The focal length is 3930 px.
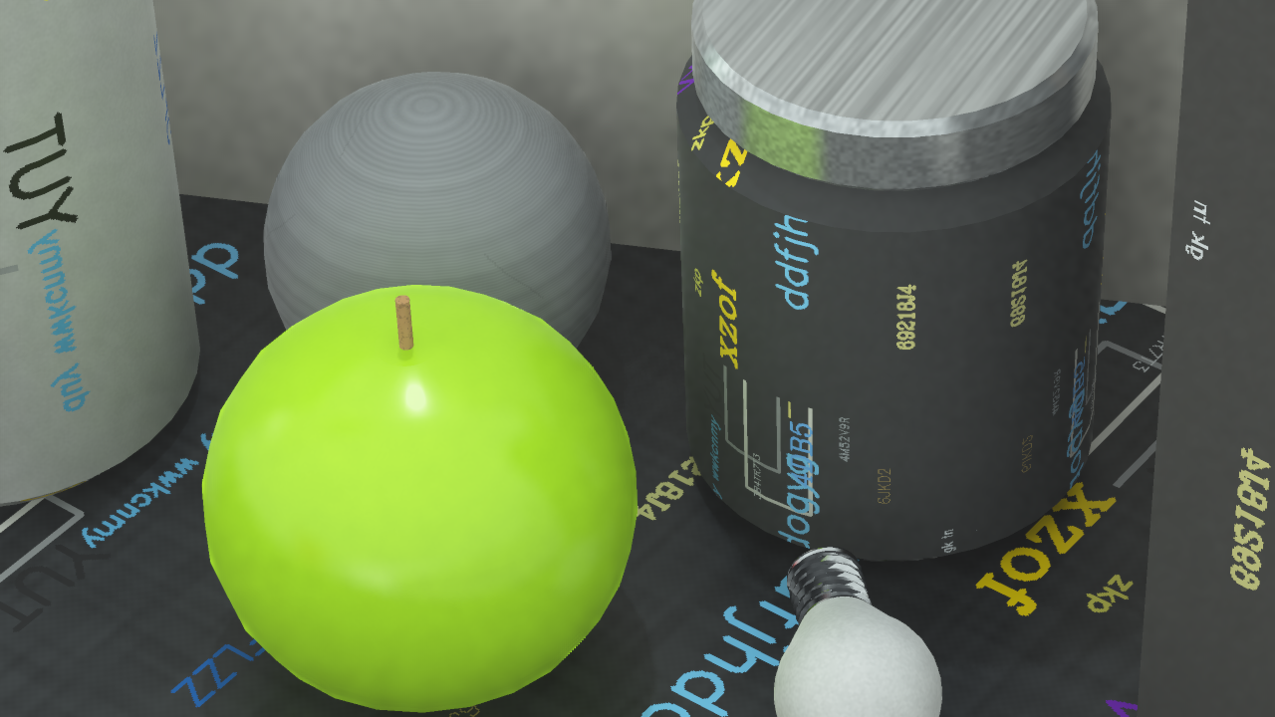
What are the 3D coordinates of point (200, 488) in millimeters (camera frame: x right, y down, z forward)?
(-84, 25, 754)

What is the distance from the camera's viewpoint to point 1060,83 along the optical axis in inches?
26.53

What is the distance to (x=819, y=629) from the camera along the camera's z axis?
68.0cm

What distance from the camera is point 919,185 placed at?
2.202 ft

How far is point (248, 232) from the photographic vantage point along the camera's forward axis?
81.4 centimetres

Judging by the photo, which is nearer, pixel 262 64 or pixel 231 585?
pixel 231 585

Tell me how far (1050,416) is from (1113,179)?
0.07 metres

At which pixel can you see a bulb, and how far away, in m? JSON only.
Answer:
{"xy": [850, 648], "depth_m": 0.674}

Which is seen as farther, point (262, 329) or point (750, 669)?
point (262, 329)

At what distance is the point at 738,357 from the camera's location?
0.71m

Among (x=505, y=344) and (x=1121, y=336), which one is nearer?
(x=505, y=344)

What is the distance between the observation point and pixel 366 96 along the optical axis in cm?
74.2

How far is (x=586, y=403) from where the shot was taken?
68.0cm

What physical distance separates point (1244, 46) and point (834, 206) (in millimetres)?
105

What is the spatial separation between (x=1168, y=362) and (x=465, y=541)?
0.12 metres

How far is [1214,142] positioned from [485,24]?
212 millimetres

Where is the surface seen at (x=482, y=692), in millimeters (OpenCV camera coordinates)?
(-27, 58, 682)

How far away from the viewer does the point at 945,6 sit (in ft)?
2.26
